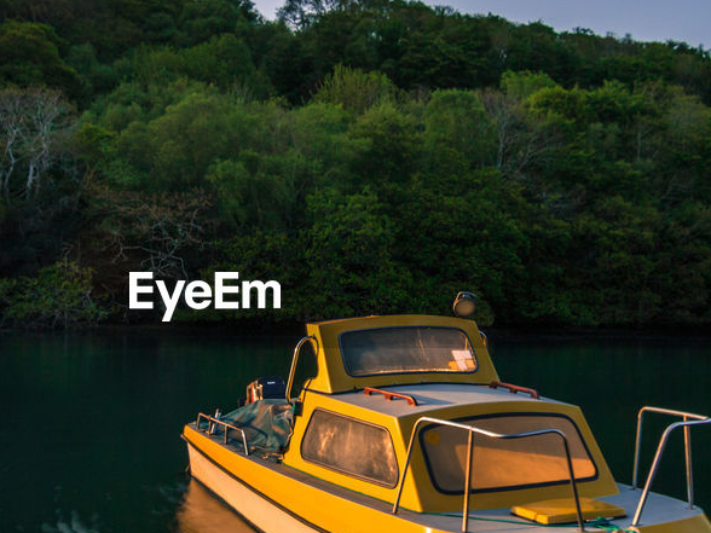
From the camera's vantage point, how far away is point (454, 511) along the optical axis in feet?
26.3

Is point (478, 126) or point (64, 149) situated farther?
point (478, 126)

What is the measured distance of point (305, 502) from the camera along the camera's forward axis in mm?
9350

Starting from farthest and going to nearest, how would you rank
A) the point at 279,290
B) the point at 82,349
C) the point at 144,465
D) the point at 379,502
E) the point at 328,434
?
the point at 279,290 → the point at 82,349 → the point at 144,465 → the point at 328,434 → the point at 379,502

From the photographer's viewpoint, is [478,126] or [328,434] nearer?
[328,434]

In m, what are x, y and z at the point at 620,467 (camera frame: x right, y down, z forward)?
(4.43, 3.36, 15.62)

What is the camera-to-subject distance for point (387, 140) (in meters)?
51.6

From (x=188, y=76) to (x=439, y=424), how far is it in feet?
224

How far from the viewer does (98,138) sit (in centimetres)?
4882

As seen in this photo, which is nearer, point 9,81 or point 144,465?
point 144,465

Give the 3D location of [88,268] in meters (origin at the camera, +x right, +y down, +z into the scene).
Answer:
(-12.92, 0.13, 44.56)

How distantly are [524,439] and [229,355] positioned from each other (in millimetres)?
27098

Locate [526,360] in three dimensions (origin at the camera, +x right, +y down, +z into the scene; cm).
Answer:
(651, 361, 3563)

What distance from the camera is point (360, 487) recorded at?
8.94 meters

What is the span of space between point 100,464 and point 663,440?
34.9 ft

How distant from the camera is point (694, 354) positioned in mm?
40816

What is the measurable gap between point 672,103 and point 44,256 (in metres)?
44.0

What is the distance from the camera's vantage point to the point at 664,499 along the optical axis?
27.5 ft

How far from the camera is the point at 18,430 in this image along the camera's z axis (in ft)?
59.9

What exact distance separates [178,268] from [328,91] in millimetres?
22003

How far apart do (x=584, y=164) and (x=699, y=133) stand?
1017cm

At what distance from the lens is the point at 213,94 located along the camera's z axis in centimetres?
5121

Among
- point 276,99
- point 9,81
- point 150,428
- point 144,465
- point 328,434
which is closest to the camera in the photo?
point 328,434
